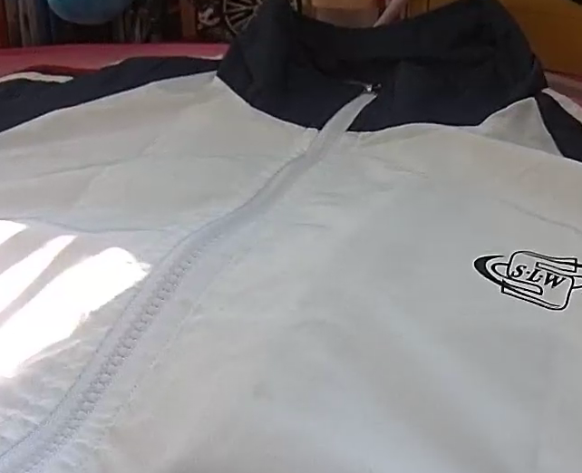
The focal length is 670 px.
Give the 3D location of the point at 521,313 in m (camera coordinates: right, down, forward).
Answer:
(0.068, 0.022, 0.193)

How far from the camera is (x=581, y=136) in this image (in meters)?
0.32

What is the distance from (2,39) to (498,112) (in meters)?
0.47

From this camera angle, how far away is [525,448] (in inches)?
5.77

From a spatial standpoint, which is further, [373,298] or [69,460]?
[373,298]

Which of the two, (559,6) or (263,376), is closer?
(263,376)

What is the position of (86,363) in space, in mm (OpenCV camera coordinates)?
(-58, 35, 185)

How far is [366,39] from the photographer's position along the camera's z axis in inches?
16.85

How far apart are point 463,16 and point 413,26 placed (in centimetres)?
3.9

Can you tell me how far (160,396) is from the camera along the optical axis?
172 millimetres

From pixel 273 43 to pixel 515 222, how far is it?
20.6cm

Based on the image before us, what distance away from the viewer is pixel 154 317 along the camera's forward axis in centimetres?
20.2

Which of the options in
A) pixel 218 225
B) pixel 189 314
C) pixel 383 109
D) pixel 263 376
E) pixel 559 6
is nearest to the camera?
pixel 263 376

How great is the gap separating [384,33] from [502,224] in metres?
0.22

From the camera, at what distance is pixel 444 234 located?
0.23m

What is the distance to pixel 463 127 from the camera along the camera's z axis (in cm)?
31.8

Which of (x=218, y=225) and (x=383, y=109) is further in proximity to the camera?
(x=383, y=109)

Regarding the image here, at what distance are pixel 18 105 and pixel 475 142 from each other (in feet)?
0.89

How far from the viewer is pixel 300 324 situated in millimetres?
194

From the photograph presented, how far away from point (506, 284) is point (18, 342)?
152 millimetres

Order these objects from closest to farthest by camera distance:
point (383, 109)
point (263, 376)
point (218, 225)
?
point (263, 376)
point (218, 225)
point (383, 109)

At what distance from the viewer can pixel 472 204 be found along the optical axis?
25.5cm

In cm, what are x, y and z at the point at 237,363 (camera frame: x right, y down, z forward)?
(-1.5, 3.4, 18.0)
